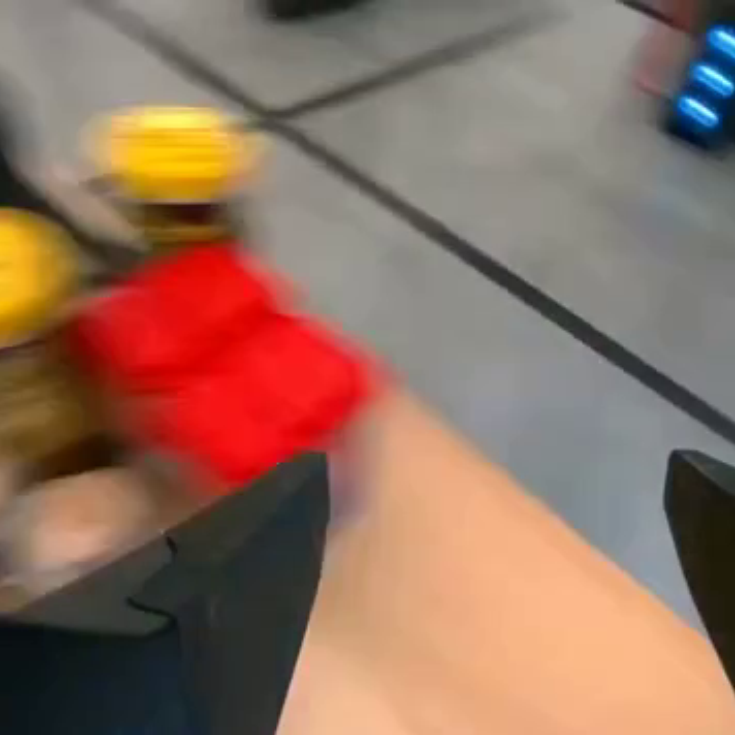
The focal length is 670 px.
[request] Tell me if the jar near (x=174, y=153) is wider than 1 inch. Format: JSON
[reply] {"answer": true}
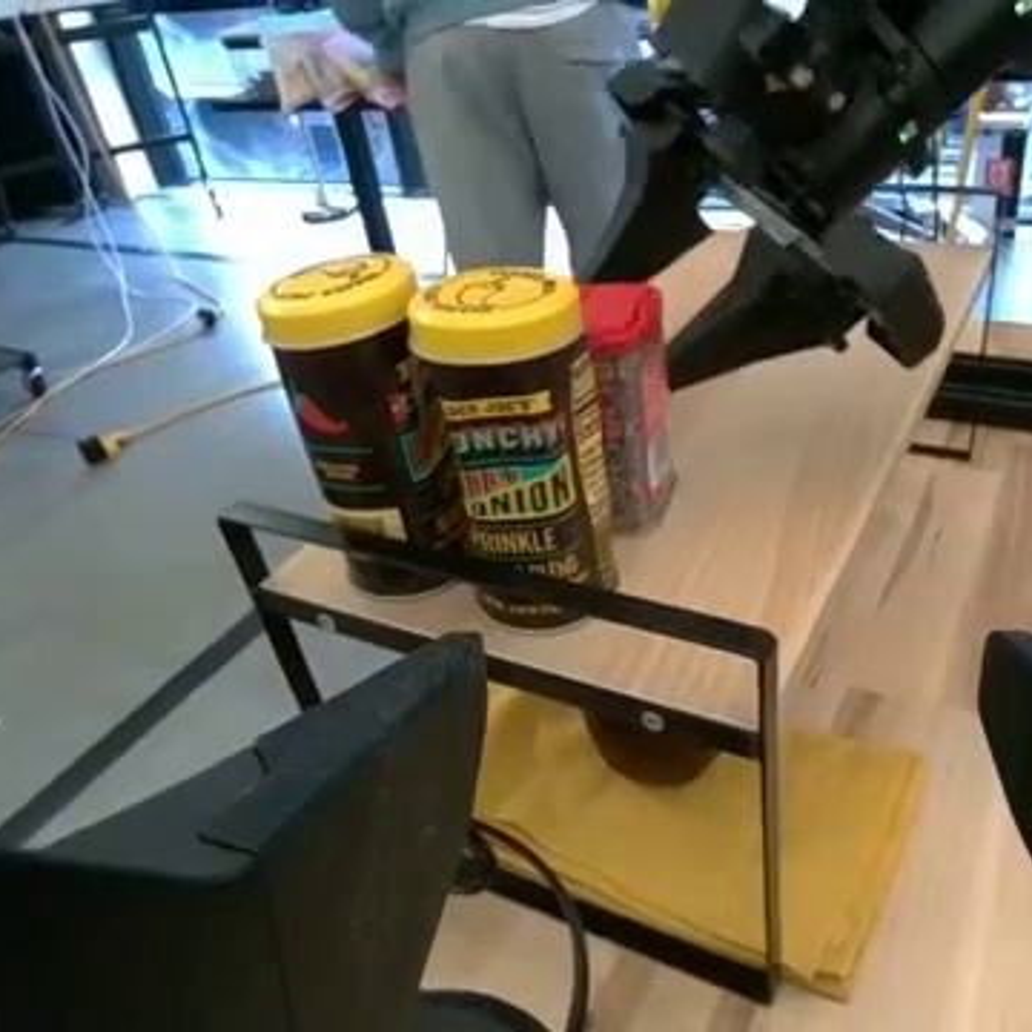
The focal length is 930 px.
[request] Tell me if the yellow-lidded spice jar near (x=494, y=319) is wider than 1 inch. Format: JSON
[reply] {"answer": true}
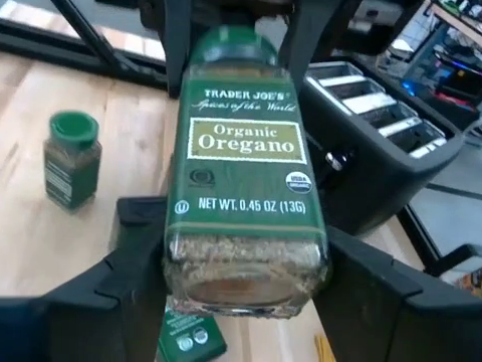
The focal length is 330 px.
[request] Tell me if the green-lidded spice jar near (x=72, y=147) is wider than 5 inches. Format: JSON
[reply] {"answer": false}
